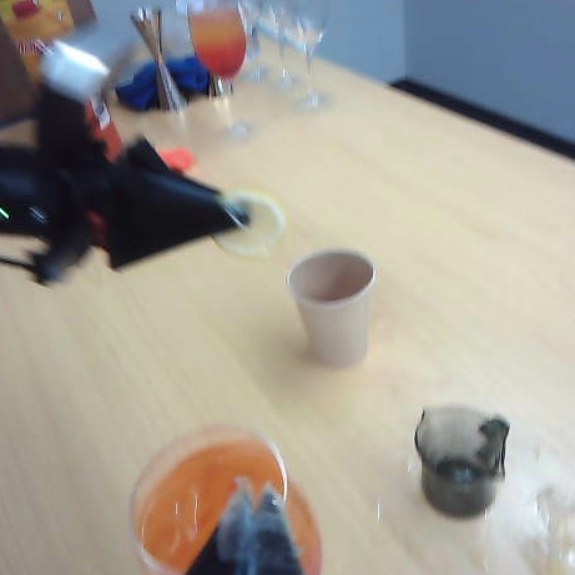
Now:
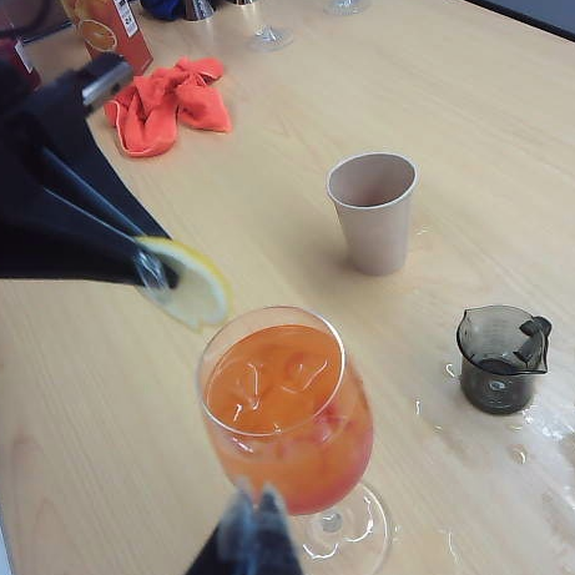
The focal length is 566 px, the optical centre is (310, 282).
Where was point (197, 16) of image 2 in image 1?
[170, 108]
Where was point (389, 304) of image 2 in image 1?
[350, 399]
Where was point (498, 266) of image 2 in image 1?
[457, 360]
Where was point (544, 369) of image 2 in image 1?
[502, 473]
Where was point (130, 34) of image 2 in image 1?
[102, 124]
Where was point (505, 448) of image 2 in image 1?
[466, 555]
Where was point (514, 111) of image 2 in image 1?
[470, 206]
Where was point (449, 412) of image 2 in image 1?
[409, 514]
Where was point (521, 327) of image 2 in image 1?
[480, 428]
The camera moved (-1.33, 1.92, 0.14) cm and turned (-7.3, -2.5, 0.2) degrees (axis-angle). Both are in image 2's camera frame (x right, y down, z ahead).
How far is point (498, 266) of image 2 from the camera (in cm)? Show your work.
Match in image 1: (457, 360)
Lens distortion: small
With the camera's turn undone = (457, 360) rotated by (7.3, 2.5, -0.2) degrees = (482, 287)
Parallax in y = 287 - 266 = 21 px
Pixels from centre = 287 - 282 = 5 px
Depth = (focal length * move down - pixels from centre * move ahead) / parallax = (566 * 1.92 - 5 * 0.14) / 21 = (1086.72 - 0.7) / 21 = 1086.02 / 21 = 51.7 cm
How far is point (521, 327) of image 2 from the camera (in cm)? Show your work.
Match in image 1: (480, 428)
Lens distortion: small
With the camera's turn undone = (480, 428) rotated by (7.3, 2.5, -0.2) degrees = (503, 354)
Parallax in y = 354 - 327 = 27 px
Pixels from centre = 354 - 282 = 72 px
Depth = (focal length * move down - pixels from centre * move ahead) / parallax = (566 * 1.92 - 72 * 0.14) / 27 = (1086.72 - 10.08) / 27 = 1076.64 / 27 = 39.9 cm
